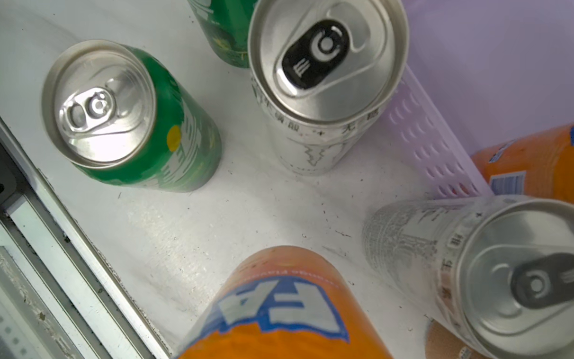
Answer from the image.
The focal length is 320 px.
(1) what depth is pixel 533,228 at
Options: 0.077 metres | 0.110 metres
Solution: 0.110 metres
(2) From this vantage point, how far off is pixel 522,73?
Options: 0.258 metres | 0.382 metres | 0.175 metres | 0.565 metres
Solution: 0.258 metres
(3) Order pixel 547,149 and pixel 305,178 by distance to the camera: which is closest?
Options: pixel 305,178 | pixel 547,149
Solution: pixel 547,149
(4) how far away is pixel 222,43 from the camera in this shot
Options: 0.228 metres | 0.105 metres | 0.048 metres
Solution: 0.228 metres
(5) I'd like the distance from the camera to pixel 89,321.
Options: 0.254 metres | 0.479 metres
Solution: 0.254 metres
(6) So how far away from us is pixel 487,144 in this picture?
Options: 0.548 metres | 0.254 metres | 0.118 metres | 0.055 metres
Solution: 0.254 metres
